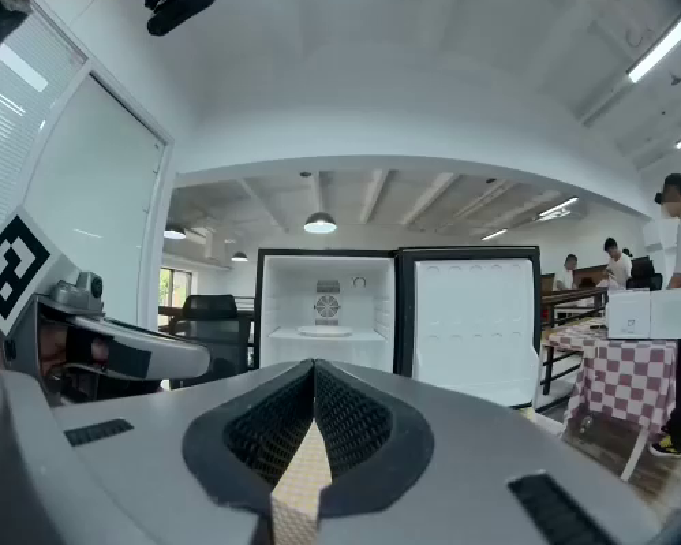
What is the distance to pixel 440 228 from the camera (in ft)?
15.64

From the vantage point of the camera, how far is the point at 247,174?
1.53 m

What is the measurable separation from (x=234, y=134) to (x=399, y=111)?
1466mm

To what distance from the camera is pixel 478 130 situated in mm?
1508

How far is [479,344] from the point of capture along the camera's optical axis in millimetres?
483

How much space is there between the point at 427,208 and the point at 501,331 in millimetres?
4201

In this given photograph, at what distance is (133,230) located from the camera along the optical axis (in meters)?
1.01

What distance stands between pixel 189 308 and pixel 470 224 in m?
5.45

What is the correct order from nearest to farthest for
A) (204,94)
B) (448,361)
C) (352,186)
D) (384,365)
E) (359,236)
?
1. (448,361)
2. (384,365)
3. (204,94)
4. (352,186)
5. (359,236)

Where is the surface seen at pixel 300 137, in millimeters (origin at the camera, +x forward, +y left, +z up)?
(1447, 299, 1089)

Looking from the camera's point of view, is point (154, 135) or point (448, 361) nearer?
point (448, 361)

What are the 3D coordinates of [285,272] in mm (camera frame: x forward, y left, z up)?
(766, 207, -1)

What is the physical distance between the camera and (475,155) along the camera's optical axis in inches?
58.31

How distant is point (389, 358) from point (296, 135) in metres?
1.68

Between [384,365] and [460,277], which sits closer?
[460,277]

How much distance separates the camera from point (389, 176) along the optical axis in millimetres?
3425

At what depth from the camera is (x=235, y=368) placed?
109.4 centimetres
